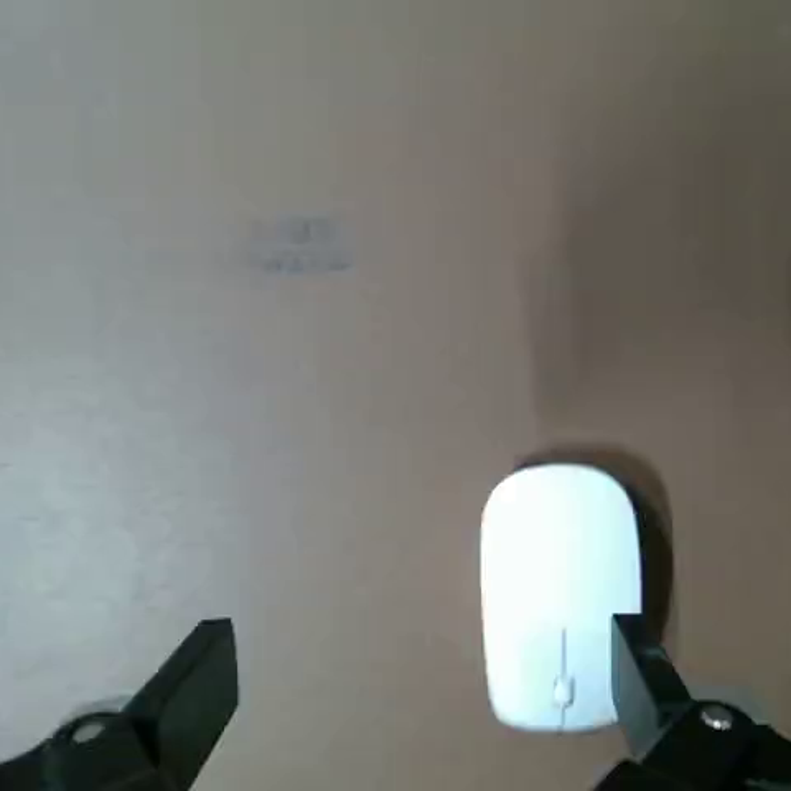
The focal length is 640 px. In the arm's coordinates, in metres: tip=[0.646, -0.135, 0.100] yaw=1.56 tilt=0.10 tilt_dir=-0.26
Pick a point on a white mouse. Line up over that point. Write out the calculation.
White mouse: at (557, 534)
Spot straight below the gripper: (448, 486)
Offset right in the picture ~ 0.041 m
Offset up in the picture ~ -0.011 m
Picture right, in the arm's axes = (cos(yaw), sin(yaw)) = (cos(1.56), sin(1.56)) = (0.011, 1.000)
Picture up, in the arm's axes = (-sin(yaw), cos(yaw)) = (-1.000, 0.011)
Move = offset right * picture right + offset up * picture up = 0.041 * (0.011, 1.000) + (-0.011) * (-1.000, 0.011) = (0.011, 0.041) m
Goal = tip + move = (0.646, -0.135) + (0.011, 0.041) = (0.657, -0.094) m
Length of the move = sqrt(0.011**2 + 0.041**2) = 0.042 m
Lined up before moving (within 0.02 m)? 0.042 >= 0.02, so no
